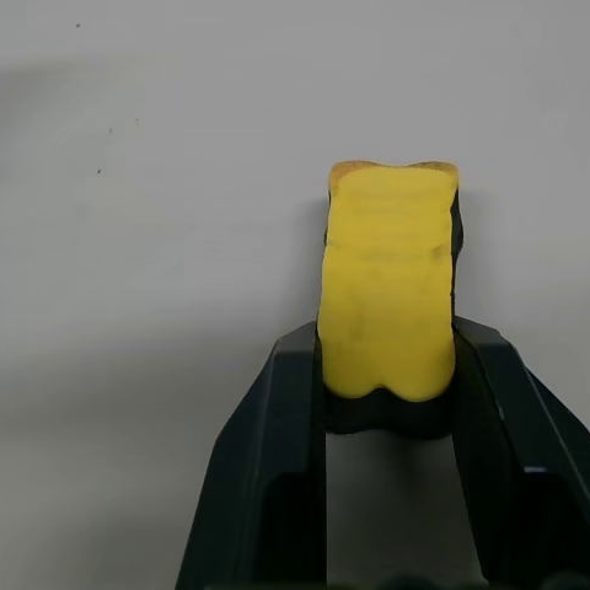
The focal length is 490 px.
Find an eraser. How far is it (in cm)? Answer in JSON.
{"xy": [387, 295], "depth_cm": 9.0}
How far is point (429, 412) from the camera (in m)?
0.085
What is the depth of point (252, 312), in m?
0.116
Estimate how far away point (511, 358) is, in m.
0.075
